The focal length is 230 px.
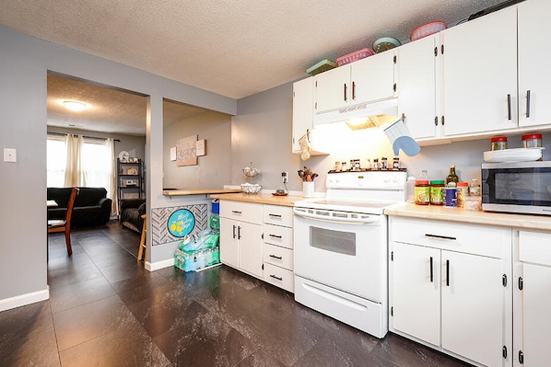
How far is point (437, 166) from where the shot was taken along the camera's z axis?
193 centimetres

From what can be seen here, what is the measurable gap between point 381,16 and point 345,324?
2.41 metres

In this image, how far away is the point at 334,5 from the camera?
1.68m

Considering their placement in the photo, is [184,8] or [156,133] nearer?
[184,8]

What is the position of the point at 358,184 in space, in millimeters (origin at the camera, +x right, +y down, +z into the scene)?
(812, 7, 2234)

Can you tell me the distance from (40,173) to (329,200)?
108 inches

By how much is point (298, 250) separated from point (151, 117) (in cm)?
237

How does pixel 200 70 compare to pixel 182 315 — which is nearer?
pixel 182 315

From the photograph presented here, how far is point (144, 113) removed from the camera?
185 inches

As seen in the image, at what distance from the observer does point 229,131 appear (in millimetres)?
3992

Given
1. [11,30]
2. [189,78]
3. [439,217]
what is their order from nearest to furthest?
[439,217] → [11,30] → [189,78]

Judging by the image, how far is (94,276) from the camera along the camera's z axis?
8.69 ft

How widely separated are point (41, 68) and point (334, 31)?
2.71m

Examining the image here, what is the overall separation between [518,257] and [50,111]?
22.0 ft

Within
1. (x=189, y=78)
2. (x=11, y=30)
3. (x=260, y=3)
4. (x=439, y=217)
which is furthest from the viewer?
(x=189, y=78)

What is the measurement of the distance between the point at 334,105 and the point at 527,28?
4.17 feet

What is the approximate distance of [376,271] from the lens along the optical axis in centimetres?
160

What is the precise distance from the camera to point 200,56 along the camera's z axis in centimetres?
244

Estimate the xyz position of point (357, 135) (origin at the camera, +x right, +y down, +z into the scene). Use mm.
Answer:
(869, -506, 2408)

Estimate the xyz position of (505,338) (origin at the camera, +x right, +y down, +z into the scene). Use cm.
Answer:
(121, 82, 122)

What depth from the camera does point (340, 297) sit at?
5.92 feet

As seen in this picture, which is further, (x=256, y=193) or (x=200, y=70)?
(x=256, y=193)

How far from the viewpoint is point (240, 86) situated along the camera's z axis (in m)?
3.21
